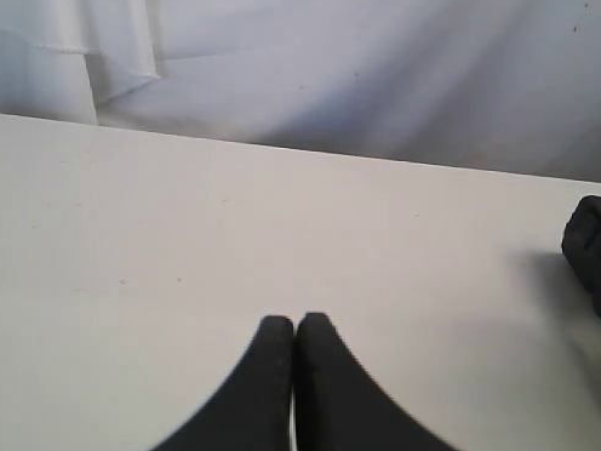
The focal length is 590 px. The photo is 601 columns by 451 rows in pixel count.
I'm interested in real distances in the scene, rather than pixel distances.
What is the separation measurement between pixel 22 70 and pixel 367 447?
2.809 feet

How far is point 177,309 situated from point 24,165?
28.9cm

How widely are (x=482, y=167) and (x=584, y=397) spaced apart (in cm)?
55.7

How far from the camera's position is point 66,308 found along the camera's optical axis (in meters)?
0.425

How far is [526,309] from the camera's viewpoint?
47.0 centimetres

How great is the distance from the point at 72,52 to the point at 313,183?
1.292ft

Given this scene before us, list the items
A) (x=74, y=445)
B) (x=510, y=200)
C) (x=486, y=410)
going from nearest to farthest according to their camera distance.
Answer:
(x=74, y=445) → (x=486, y=410) → (x=510, y=200)

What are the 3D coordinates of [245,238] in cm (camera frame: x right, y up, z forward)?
(-4.9, -1.1, 52.7)

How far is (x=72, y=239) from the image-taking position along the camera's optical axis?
0.502m

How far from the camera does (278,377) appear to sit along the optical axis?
90mm

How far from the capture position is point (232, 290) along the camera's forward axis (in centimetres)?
45.9

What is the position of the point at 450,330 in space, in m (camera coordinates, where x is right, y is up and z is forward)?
(0.110, -0.077, 0.440)

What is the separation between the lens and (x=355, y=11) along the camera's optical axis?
0.797m

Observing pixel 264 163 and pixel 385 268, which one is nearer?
pixel 385 268

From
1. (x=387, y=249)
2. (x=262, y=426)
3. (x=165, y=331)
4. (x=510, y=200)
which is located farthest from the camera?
(x=510, y=200)

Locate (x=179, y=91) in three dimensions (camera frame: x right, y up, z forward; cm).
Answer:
(-17.5, 19.5, 86.4)

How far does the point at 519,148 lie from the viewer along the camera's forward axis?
0.886 m

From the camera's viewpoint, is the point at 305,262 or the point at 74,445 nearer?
the point at 74,445

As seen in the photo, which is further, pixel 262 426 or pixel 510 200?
pixel 510 200

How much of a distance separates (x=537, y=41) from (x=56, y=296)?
2.278 ft

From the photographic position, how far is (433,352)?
418 mm

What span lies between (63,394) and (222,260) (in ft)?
0.565

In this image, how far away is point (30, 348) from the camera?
1.273 feet
